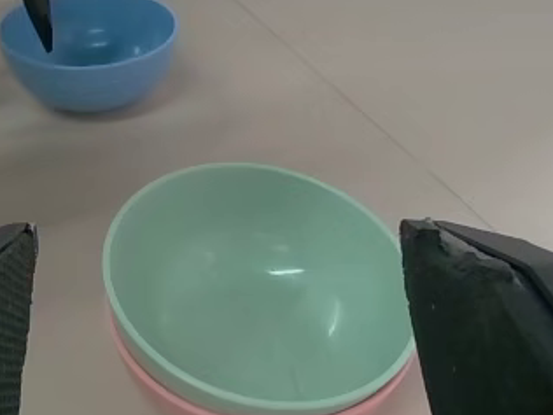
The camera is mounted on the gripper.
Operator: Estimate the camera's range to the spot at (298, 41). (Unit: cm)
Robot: 59.5
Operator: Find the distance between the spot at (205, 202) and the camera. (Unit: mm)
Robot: 349
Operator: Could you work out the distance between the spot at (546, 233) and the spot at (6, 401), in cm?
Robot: 40.7
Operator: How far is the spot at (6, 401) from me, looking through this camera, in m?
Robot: 0.083
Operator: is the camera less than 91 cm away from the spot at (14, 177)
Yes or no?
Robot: Yes.
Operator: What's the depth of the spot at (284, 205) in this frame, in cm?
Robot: 35.6
